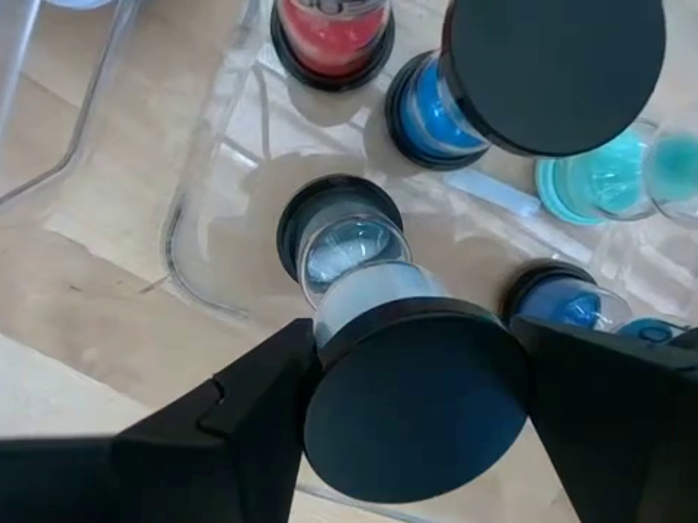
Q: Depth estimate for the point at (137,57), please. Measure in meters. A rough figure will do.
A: 0.19
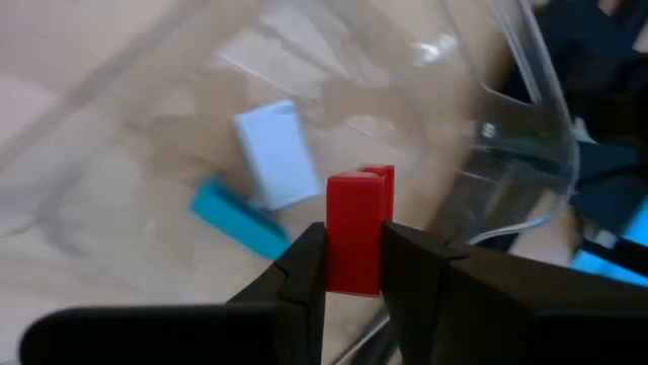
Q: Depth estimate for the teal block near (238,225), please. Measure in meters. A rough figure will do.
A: 0.19
